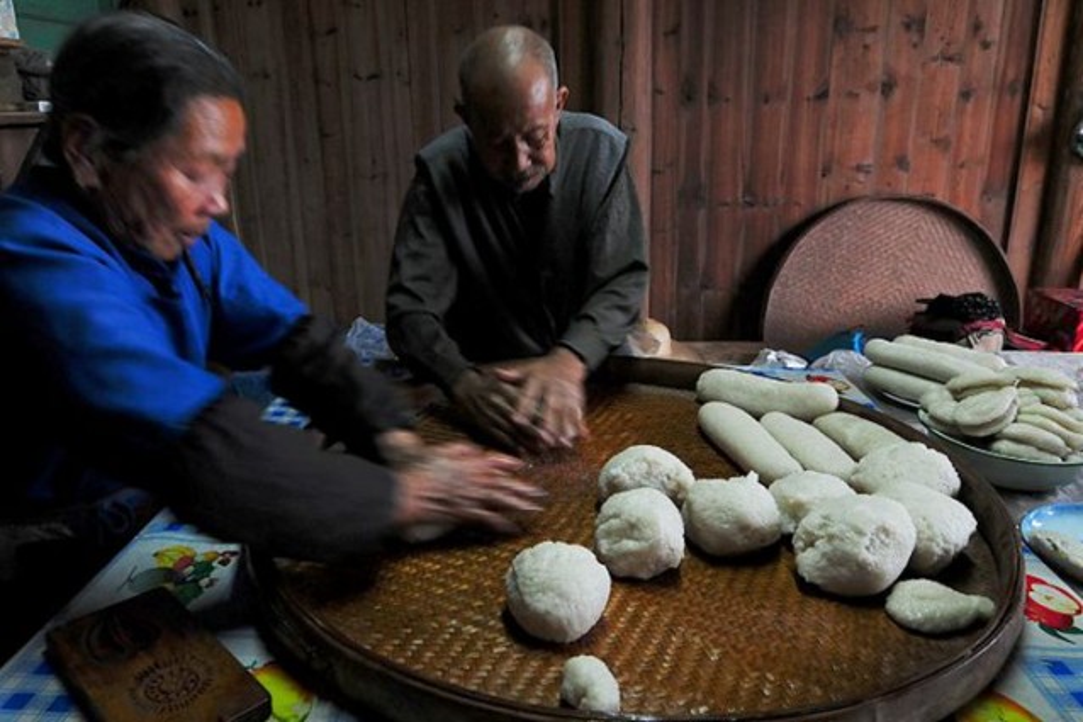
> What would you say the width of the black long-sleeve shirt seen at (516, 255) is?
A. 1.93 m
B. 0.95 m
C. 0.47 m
C.
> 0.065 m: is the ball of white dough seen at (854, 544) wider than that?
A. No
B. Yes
B.
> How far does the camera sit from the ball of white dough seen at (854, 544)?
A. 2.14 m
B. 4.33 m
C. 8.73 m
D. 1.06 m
D.
